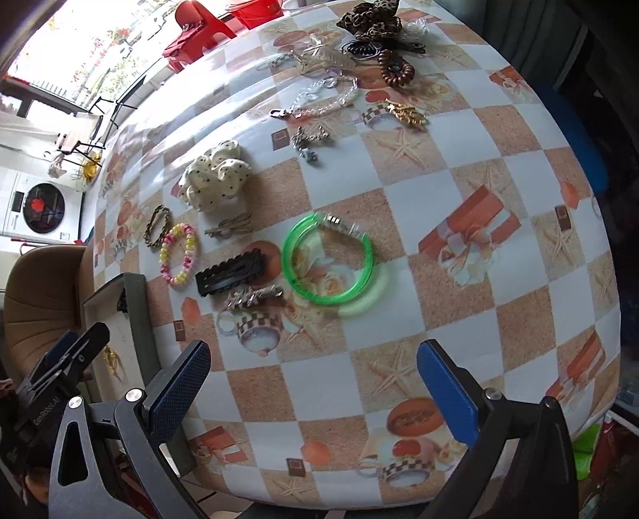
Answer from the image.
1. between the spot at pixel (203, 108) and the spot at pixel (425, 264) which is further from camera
the spot at pixel (203, 108)
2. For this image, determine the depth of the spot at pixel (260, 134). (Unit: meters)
about 0.247 metres
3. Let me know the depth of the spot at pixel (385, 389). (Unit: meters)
about 0.189 metres
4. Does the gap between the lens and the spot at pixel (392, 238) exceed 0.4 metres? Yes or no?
no
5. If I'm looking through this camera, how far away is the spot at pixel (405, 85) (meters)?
about 0.200 metres
